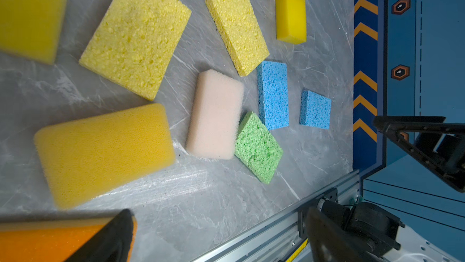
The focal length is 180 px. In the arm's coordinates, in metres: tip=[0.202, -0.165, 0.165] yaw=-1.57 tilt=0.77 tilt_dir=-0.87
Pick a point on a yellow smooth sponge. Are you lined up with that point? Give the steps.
Yellow smooth sponge: at (96, 152)
Spot straight below the gripper: (148, 166)
Gap right in the picture ≈ -0.047 m
Gap up in the picture ≈ 0.019 m
Picture right, in the arm's axes = (cos(yaw), sin(yaw)) = (cos(-1.57), sin(-1.57)) = (0.001, -1.000)
Picture up, in the arm's axes = (-sin(yaw), cos(yaw)) = (1.000, 0.001)
Move = gap right × picture right + gap up × picture up = -0.047 × (0.001, -1.000) + 0.019 × (1.000, 0.001) = (0.019, 0.047) m
Target = tip + move = (0.202, -0.165) + (0.019, 0.047) = (0.221, -0.118) m
Distance to move = √(0.019² + 0.047²) = 0.051 m
Lined up (within 0.02 m)? 0.051 ≥ 0.02, so no
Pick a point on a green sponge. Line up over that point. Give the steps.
Green sponge: at (259, 151)
Spot straight below the gripper: (148, 166)
Gap right in the picture ≈ 0.189 m
Gap up in the picture ≈ -0.007 m, ignoring height (the point only appears above the landing spot because of the viewpoint)
Picture right, in the arm's axes = (cos(yaw), sin(yaw)) = (cos(-1.57), sin(-1.57)) = (0.001, -1.000)
Picture up, in the arm's axes = (-sin(yaw), cos(yaw)) = (1.000, 0.001)
Move = gap right × picture right + gap up × picture up = 0.189 × (0.001, -1.000) + (-0.007) × (1.000, 0.001) = (-0.007, -0.189) m
Target = tip + move = (0.202, -0.165) + (-0.007, -0.189) = (0.195, -0.354) m
Distance to move = √((-0.007)² + (-0.189)²) = 0.189 m
Lined up already (within 0.02 m)? 0.189 ≥ 0.02, so no
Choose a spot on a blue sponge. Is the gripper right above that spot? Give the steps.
Blue sponge: at (271, 71)
Spot straight below the gripper: (148, 166)
Gap right in the picture ≈ 0.229 m
Gap up in the picture ≈ 0.131 m
Picture right, in the arm's axes = (cos(yaw), sin(yaw)) = (cos(-1.57), sin(-1.57)) = (0.001, -1.000)
Picture up, in the arm's axes = (-sin(yaw), cos(yaw)) = (1.000, 0.001)
Move = gap right × picture right + gap up × picture up = 0.229 × (0.001, -1.000) + 0.131 × (1.000, 0.001) = (0.131, -0.229) m
Target = tip + move = (0.202, -0.165) + (0.131, -0.229) = (0.333, -0.394) m
Distance to move = √(0.131² + (-0.229)²) = 0.264 m
Lined up (within 0.02 m)? 0.264 ≥ 0.02, so no
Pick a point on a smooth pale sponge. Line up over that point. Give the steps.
Smooth pale sponge: at (220, 91)
Spot straight below the gripper: (148, 166)
Gap right in the picture ≈ 0.097 m
Gap up in the picture ≈ 0.084 m
Picture right, in the arm's axes = (cos(yaw), sin(yaw)) = (cos(-1.57), sin(-1.57)) = (0.001, -1.000)
Picture up, in the arm's axes = (-sin(yaw), cos(yaw)) = (1.000, 0.001)
Move = gap right × picture right + gap up × picture up = 0.097 × (0.001, -1.000) + 0.084 × (1.000, 0.001) = (0.084, -0.097) m
Target = tip + move = (0.202, -0.165) + (0.084, -0.097) = (0.286, -0.262) m
Distance to move = √(0.084² + (-0.097)²) = 0.128 m
Lined up already (within 0.02 m)? 0.128 ≥ 0.02, so no
